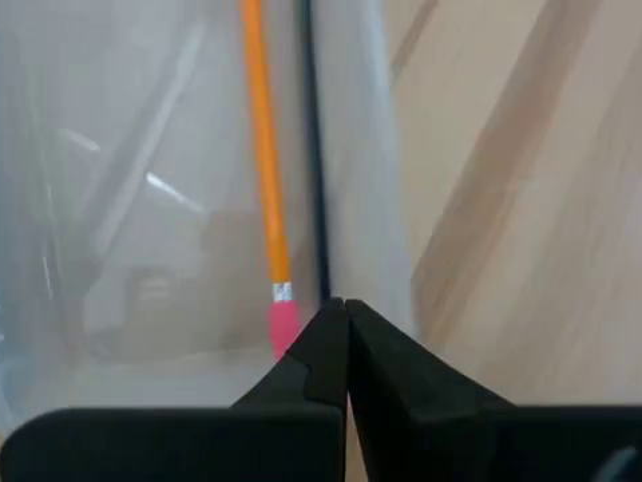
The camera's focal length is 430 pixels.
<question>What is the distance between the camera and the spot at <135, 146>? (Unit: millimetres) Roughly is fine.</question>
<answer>Estimated at 160 mm.</answer>
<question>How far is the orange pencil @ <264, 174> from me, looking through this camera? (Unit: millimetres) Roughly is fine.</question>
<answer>The orange pencil @ <264, 174> sits about 165 mm away.</answer>
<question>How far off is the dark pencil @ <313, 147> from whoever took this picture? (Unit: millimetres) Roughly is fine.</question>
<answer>I'd say 171 mm.</answer>
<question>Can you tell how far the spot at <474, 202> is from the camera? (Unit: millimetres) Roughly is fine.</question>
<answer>Maybe 184 mm.</answer>
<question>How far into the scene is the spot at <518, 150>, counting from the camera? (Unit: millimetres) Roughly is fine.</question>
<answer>Roughly 187 mm from the viewpoint.</answer>
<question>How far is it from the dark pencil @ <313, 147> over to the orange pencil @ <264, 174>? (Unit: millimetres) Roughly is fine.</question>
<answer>roughly 23 mm</answer>
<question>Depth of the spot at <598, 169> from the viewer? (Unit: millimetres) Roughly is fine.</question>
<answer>Looks like 192 mm.</answer>
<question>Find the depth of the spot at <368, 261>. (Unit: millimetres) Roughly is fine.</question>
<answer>That's 176 mm.</answer>
